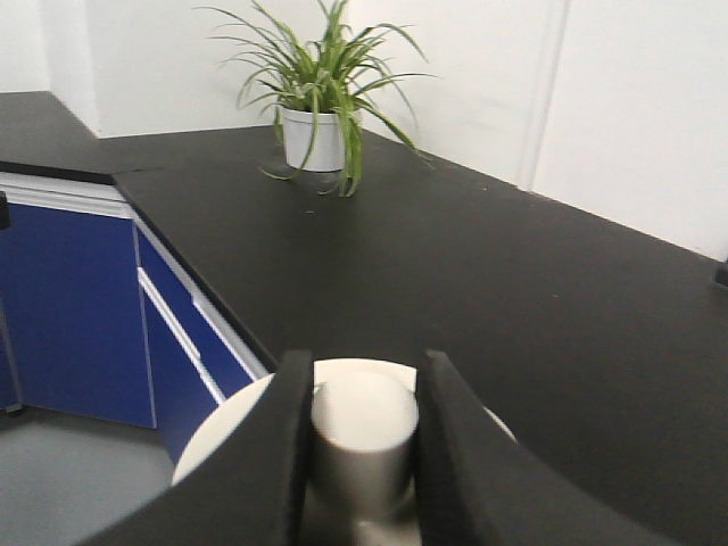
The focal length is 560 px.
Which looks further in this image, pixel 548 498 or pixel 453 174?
pixel 453 174

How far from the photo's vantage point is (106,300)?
132.0cm

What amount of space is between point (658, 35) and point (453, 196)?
43.9 cm

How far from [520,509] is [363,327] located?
60.5 centimetres

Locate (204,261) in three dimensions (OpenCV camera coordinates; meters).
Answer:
(-0.230, 0.009, 0.806)

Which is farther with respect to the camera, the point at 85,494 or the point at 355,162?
the point at 85,494

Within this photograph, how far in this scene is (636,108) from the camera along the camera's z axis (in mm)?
974

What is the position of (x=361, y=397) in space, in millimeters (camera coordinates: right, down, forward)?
(0, 28, 108)

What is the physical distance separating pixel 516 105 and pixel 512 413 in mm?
815

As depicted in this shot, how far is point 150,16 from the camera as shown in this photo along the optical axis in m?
1.329

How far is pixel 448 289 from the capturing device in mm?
765

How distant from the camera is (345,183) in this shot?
107.7cm

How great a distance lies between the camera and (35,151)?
49.41 inches

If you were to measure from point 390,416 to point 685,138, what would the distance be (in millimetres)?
990

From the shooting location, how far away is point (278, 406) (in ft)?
0.302

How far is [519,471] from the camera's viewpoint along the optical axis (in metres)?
0.076

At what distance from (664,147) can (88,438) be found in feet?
4.948

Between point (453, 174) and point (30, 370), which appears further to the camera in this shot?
point (30, 370)

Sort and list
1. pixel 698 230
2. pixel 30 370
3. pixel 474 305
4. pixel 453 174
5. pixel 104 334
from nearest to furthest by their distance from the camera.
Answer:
1. pixel 474 305
2. pixel 698 230
3. pixel 453 174
4. pixel 104 334
5. pixel 30 370

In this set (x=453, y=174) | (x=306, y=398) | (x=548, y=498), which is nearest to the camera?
(x=548, y=498)

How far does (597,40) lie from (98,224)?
1076 millimetres

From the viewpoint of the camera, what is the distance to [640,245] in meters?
0.948

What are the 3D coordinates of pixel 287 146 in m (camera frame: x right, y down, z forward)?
(-0.169, -0.242, 1.235)
